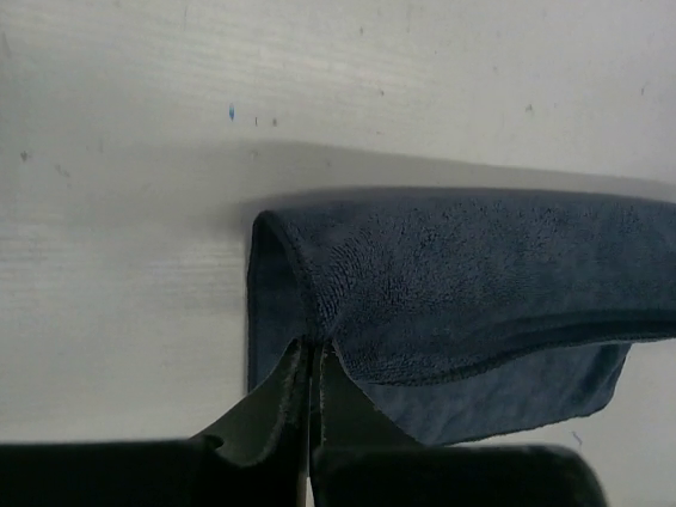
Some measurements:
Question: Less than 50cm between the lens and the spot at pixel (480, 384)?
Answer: yes

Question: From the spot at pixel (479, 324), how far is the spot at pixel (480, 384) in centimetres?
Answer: 7.9

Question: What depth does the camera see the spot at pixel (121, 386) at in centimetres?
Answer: 21.2

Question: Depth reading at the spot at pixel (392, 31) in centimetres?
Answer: 20.7

